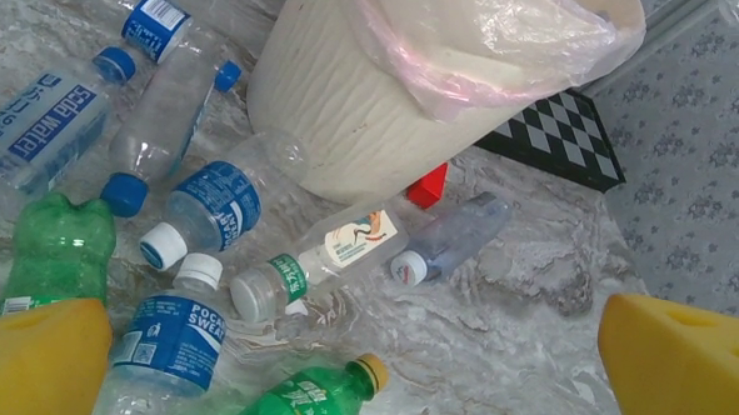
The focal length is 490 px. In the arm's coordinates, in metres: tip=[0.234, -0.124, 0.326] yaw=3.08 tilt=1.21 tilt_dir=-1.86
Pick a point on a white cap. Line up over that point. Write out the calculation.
White cap: at (409, 268)
Spot straight below the gripper: below the image
Offset right in the image ≈ 0.223 m
Offset up in the image ≈ 0.176 m
Image right, in the arm's axes = (cos(yaw), sin(yaw)) = (cos(3.08), sin(3.08)) = (-0.998, 0.062)
Image up, in the arm's axes = (-sin(yaw), cos(yaw)) = (-0.062, -0.998)
Move = offset right * image right + offset up * image up = 0.223 * (-0.998, 0.062) + 0.176 * (-0.062, -0.998) = (-0.233, -0.162) m
New position = tip + move = (0.234, -0.124) + (-0.233, -0.162) = (0.001, -0.286) m
Distance to move = sqrt((-0.233)^2 + (-0.162)^2) = 0.284 m
Lined up to begin with (within 0.02 m)? 0.284 >= 0.02, so no
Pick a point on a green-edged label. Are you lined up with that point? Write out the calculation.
Green-edged label: at (286, 265)
Spot straight below the gripper: below the image
Offset right in the image ≈ 0.095 m
Offset up in the image ≈ 0.144 m
Image right, in the arm's axes = (cos(yaw), sin(yaw)) = (cos(3.08), sin(3.08)) = (-0.998, 0.062)
Image up, in the arm's axes = (-sin(yaw), cos(yaw)) = (-0.062, -0.998)
Move = offset right * image right + offset up * image up = 0.095 * (-0.998, 0.062) + 0.144 * (-0.062, -0.998) = (-0.104, -0.138) m
New position = tip + move = (0.234, -0.124) + (-0.104, -0.138) = (0.130, -0.262) m
Distance to move = sqrt((-0.104)^2 + (-0.138)^2) = 0.173 m
Lined up (within 0.02 m)? 0.173 >= 0.02, so no
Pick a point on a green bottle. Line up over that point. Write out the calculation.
Green bottle: at (65, 240)
Spot straight below the gripper: below the image
Offset right in the image ≈ -0.062 m
Offset up in the image ≈ 0.116 m
Image right, in the arm's axes = (cos(yaw), sin(yaw)) = (cos(3.08), sin(3.08)) = (-0.998, 0.062)
Image up, in the arm's axes = (-sin(yaw), cos(yaw)) = (-0.062, -0.998)
Move = offset right * image right + offset up * image up = -0.062 * (-0.998, 0.062) + 0.116 * (-0.062, -0.998) = (0.055, -0.120) m
New position = tip + move = (0.234, -0.124) + (0.055, -0.120) = (0.289, -0.244) m
Distance to move = sqrt(0.055^2 + (-0.120)^2) = 0.132 m
Lined up to begin with (within 0.02 m)? 0.132 >= 0.02, so no
